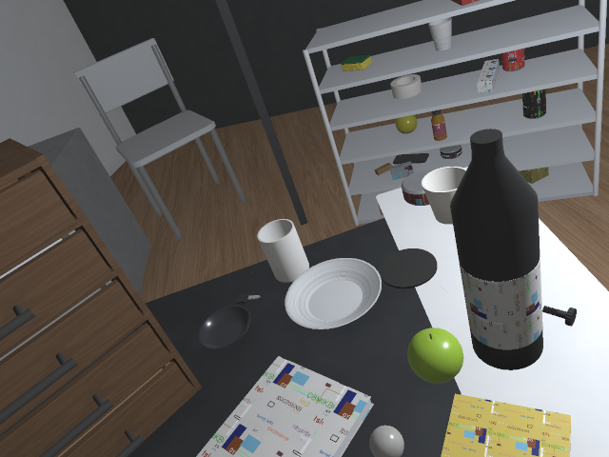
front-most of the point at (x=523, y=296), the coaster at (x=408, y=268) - the point at (x=523, y=296)
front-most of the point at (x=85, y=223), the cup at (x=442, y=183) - the point at (x=85, y=223)
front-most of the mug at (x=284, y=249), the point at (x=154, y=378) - the point at (x=154, y=378)
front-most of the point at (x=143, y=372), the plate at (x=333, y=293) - the point at (x=143, y=372)
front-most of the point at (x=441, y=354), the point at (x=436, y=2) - the point at (x=441, y=354)
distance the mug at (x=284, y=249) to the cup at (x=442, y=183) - 32.7 centimeters
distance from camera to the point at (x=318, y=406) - 62.8 centimeters
